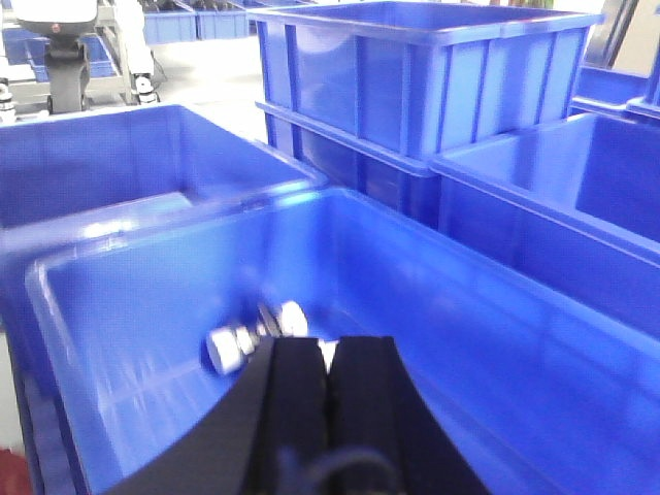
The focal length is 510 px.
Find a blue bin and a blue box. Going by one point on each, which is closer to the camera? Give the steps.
Blue bin: at (581, 165), depth: about 80.2 cm
Blue box: at (420, 79), depth: about 60.5 cm
Depths: 60.5 < 80.2
Closer to the camera: blue box
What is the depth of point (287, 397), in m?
0.096
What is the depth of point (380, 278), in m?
0.548
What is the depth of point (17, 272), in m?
0.467
